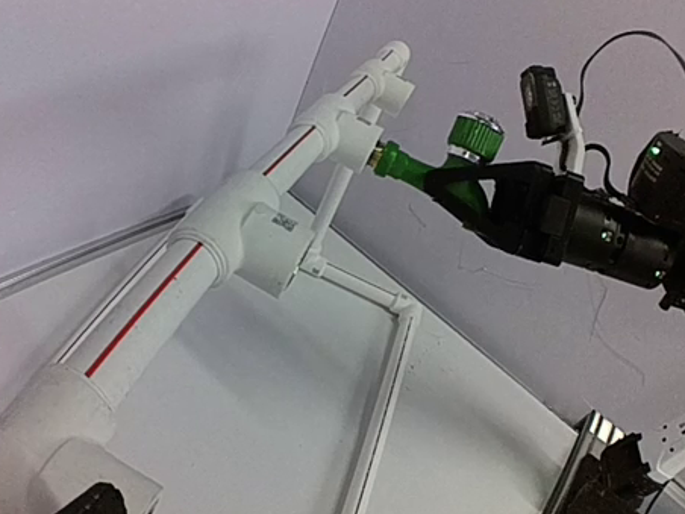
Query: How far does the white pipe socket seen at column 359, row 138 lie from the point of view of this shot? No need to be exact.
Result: 35cm
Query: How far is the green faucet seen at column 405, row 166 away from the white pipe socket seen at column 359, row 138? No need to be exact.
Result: 4cm
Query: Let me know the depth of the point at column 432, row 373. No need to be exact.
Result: 76cm
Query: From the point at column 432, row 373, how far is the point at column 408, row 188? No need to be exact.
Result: 31cm
